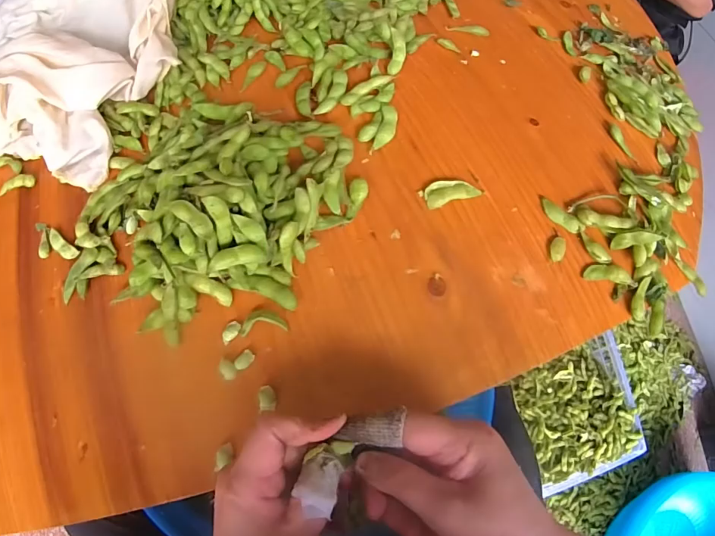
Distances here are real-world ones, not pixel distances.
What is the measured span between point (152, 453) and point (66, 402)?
0.090 meters

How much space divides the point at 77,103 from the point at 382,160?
298mm

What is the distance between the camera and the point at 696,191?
0.368 meters

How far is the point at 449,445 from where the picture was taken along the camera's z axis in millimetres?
235

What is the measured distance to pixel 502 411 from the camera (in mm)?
542

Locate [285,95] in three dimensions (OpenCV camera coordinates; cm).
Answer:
(-6.5, -16.0, 40.8)

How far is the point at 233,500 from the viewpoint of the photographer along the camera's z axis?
0.221 meters

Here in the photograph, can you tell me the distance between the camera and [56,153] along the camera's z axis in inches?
14.73

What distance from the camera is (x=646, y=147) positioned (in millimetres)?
384

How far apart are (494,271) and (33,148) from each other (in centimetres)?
46.2

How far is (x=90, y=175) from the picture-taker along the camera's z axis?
1.242ft

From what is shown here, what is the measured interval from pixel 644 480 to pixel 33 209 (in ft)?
4.497

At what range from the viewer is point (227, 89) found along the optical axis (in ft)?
1.370

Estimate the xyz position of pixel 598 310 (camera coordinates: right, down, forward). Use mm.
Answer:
(187, 31, 326)

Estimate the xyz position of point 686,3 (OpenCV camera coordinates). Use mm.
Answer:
(525, -422, 508)

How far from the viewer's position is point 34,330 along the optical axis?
0.332 m
